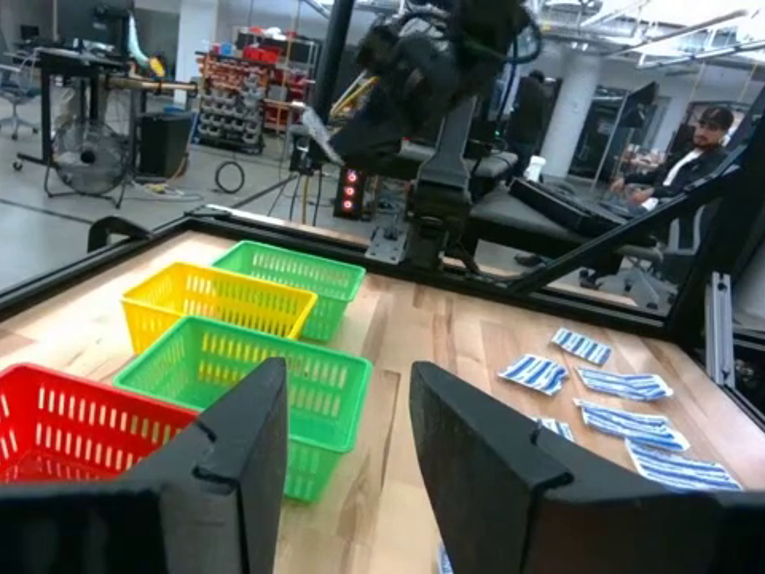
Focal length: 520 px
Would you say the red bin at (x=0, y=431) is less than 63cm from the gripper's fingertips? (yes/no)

yes

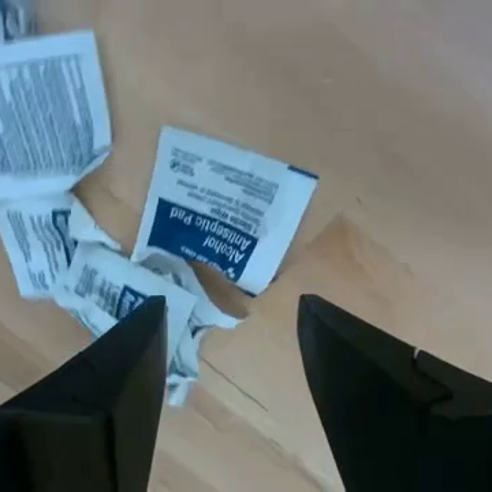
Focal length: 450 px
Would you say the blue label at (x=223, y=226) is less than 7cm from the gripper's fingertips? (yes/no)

yes

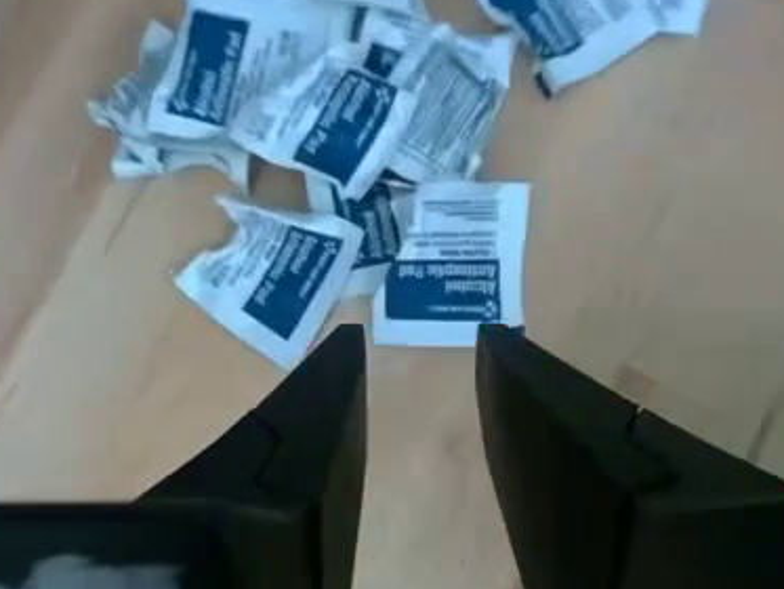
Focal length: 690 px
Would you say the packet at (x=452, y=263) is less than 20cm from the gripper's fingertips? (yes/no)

yes

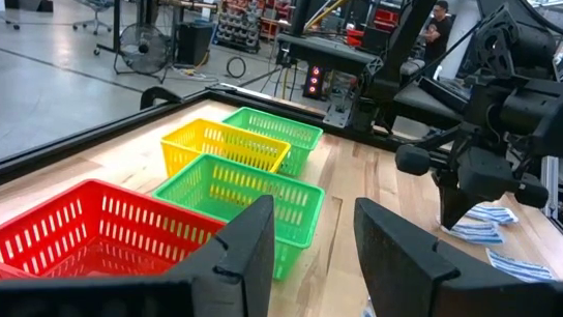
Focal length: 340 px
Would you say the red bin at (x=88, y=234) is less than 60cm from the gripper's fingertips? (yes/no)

yes

